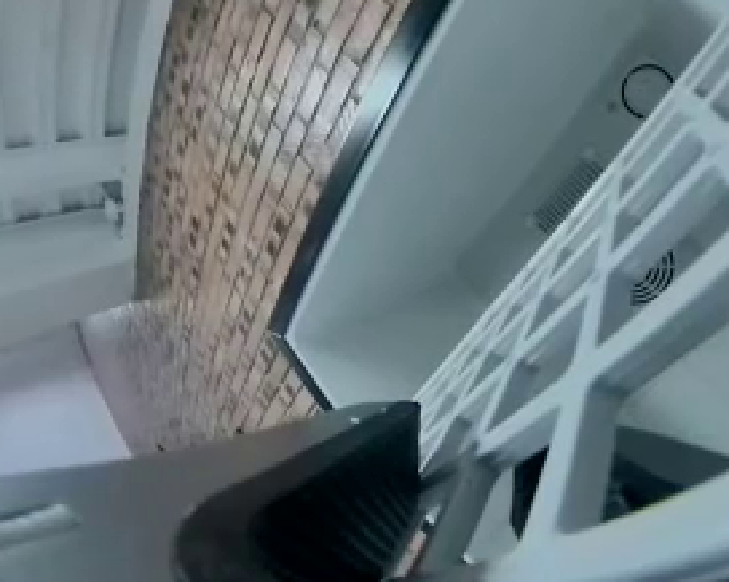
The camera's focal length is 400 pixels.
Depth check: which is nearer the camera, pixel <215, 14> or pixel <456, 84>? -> Between pixel <215, 14> and pixel <456, 84>, the one that comes first in depth is pixel <456, 84>.
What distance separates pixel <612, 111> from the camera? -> The camera sees pixel <612, 111> at a depth of 10.9 inches.
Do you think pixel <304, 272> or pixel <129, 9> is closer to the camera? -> Comparing pixel <304, 272> with pixel <129, 9>, the nearer to the camera is pixel <304, 272>.
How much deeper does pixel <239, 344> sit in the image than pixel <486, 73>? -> Measured from the camera, pixel <239, 344> sits behind pixel <486, 73> by 45.2 inches.
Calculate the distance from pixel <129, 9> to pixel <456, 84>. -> Going straight from pixel <129, 9> to pixel <456, 84> covers 73.3 inches.
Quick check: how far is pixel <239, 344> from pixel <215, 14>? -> The vector from pixel <239, 344> to pixel <215, 14> has a length of 37.8 inches.
